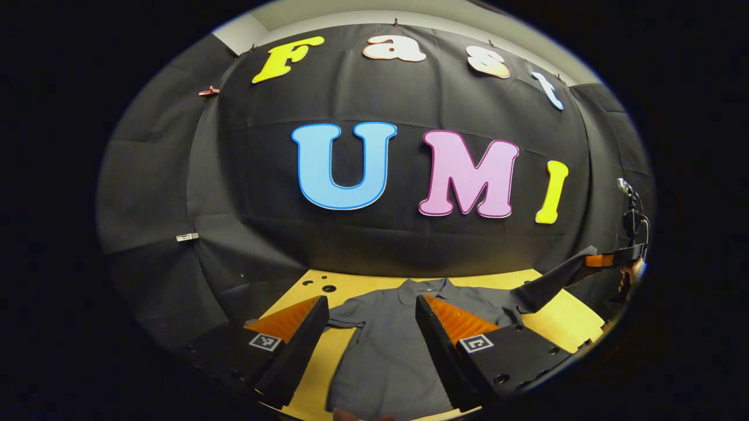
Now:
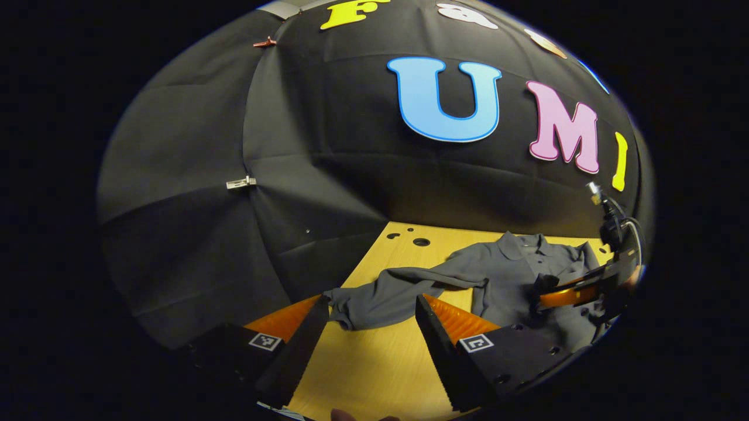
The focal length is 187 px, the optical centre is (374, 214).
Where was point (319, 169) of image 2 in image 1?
[246, 226]
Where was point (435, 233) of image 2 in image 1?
[343, 281]
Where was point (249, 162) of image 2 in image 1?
[192, 219]
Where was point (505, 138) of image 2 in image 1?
[395, 200]
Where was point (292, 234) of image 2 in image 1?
[229, 278]
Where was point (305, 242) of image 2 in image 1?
[241, 284]
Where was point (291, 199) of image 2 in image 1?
[226, 250]
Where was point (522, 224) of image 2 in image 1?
[430, 269]
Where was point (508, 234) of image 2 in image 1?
[408, 281]
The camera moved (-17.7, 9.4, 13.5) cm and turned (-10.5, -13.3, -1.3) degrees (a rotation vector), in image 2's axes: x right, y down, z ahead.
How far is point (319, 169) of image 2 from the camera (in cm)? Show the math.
In image 1: (246, 226)
Lens distortion: too large to triangulate
Depth: about 61.2 cm
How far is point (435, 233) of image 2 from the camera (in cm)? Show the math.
In image 1: (343, 281)
Lens distortion: too large to triangulate
Depth: about 62.0 cm
